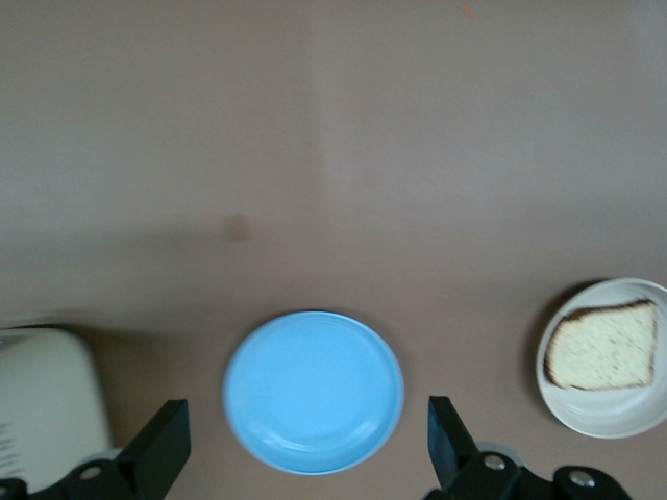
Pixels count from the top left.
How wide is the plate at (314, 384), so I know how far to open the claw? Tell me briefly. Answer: Around 20.4cm, I'd say.
